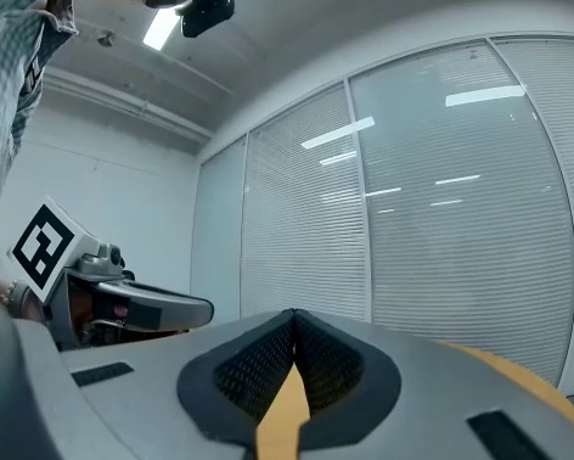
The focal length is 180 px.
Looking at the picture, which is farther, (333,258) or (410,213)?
(333,258)

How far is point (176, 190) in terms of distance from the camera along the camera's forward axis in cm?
226.6

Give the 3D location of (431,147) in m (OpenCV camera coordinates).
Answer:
(0.726, -0.414, 0.722)

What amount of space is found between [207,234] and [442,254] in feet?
6.870

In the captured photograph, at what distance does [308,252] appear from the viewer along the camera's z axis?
1.133 metres

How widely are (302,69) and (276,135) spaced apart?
72.0 cm

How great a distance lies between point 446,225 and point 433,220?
6.6 centimetres

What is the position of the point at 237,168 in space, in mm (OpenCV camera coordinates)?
(-500, -614, 1762)

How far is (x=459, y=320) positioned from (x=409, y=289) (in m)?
0.280

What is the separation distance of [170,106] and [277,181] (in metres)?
2.336

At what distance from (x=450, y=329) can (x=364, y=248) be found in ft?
1.893

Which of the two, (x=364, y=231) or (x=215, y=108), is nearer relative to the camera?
(x=364, y=231)

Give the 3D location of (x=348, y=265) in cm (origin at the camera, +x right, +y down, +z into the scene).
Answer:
(33.3, 19.8, 95.6)

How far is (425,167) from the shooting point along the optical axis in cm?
74.2

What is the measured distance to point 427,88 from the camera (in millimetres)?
718

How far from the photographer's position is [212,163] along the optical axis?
216.9cm

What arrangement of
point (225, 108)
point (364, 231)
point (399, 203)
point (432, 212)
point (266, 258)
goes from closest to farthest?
point (432, 212) < point (399, 203) < point (364, 231) < point (266, 258) < point (225, 108)

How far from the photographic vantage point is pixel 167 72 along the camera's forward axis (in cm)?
173.2

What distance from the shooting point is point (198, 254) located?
2.102 metres

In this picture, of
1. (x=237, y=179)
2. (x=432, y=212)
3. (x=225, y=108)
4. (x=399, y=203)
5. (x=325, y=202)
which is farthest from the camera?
(x=225, y=108)

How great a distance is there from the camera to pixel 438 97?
682 millimetres

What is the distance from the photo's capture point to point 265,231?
4.578ft

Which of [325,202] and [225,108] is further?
[225,108]
